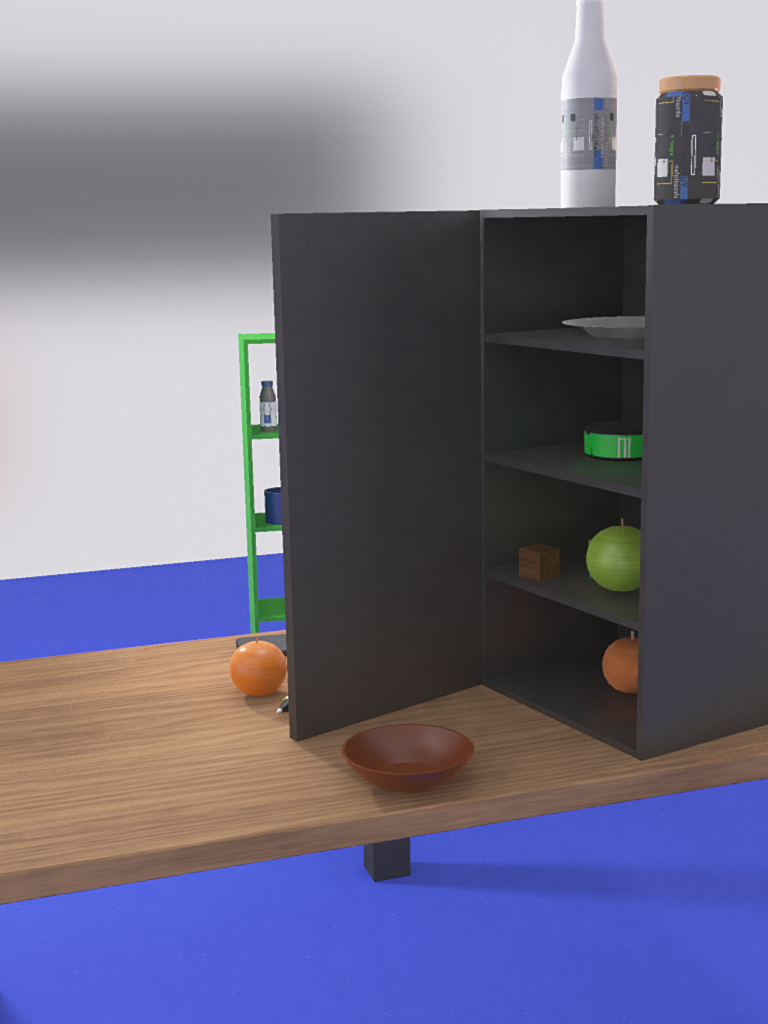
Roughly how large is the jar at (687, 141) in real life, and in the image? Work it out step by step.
Physical span ≈ 12.5 cm
Opposite edges: (687, 203), (689, 75)
Span in pixels = √((689 − 687)² + (203 − 75)²) = 128 px
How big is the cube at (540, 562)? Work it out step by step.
Physical span ≈ 4.5 cm
Opposite edges: (519, 562), (558, 562)
Span in pixels = 558 − 519 = 39 px
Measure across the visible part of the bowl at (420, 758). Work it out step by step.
Physical span ≈ 12.7 cm
Opposite edges: (345, 758), (469, 758)
Span in pixels = 469 − 345 = 124 px
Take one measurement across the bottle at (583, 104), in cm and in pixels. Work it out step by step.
Physical span ≈ 5.8 cm
Opposite edges: (562, 104), (616, 104)
Span in pixels = 616 − 562 = 54 px
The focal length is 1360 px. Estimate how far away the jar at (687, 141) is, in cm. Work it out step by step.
Depth = focal length × physical span / span in pixels = 1360 × 12.5 / 128 = 132.8 cm
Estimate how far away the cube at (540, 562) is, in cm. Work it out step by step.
Depth = focal length × physical span / span in pixels = 1360 × 4.5 / 39 = 156.9 cm
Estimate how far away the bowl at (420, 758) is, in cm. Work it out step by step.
Depth = focal length × physical span / span in pixels = 1360 × 12.7 / 124 = 139.3 cm
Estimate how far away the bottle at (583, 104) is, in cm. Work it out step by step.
Depth = focal length × physical span / span in pixels = 1360 × 5.8 / 54 = 146.1 cm
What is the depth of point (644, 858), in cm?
322.0
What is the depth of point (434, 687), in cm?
161.7
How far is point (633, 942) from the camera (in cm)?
285.0
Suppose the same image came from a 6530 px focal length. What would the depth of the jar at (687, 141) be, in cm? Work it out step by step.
Depth = focal length × physical span / span in pixels = 6530 × 12.5 / 128 = 637.7 cm
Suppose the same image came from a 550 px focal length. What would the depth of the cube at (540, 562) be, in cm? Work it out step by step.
Depth = focal length × physical span / span in pixels = 550 × 4.5 / 39 = 63.5 cm
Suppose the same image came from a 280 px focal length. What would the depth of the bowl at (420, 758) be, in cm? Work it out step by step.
Depth = focal length × physical span / span in pixels = 280 × 12.7 / 124 = 28.7 cm
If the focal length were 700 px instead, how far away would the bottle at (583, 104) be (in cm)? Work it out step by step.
Depth = focal length × physical span / span in pixels = 700 × 5.8 / 54 = 75.2 cm
